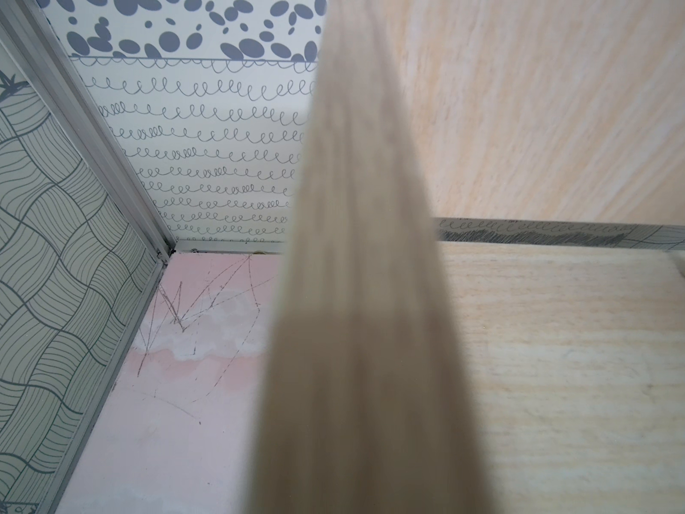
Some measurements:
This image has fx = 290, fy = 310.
In camera coordinates, pixel x=647, y=23 has a depth of 0.09 meters.
From the lens, pixel x=517, y=115 is about 0.10 meters away.
In this image, the depth of pixel x=661, y=165 is roughly 0.12 meters.
